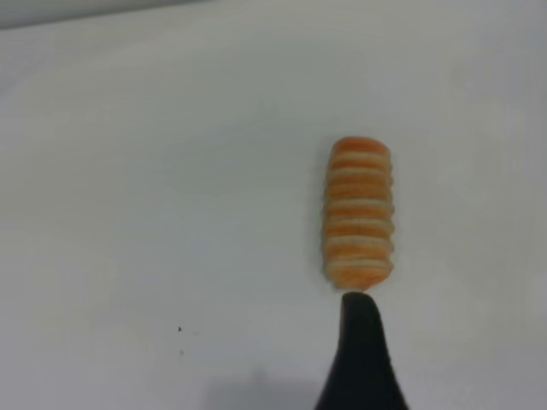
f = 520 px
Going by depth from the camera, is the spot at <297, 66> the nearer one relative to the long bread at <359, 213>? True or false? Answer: False.
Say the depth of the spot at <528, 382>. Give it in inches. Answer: 17.8 in.
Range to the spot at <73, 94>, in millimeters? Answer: 577 mm.
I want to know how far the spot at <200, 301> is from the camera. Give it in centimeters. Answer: 48.9 cm.
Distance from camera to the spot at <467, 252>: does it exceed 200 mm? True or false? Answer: True.
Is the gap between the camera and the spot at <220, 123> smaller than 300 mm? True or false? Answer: False.
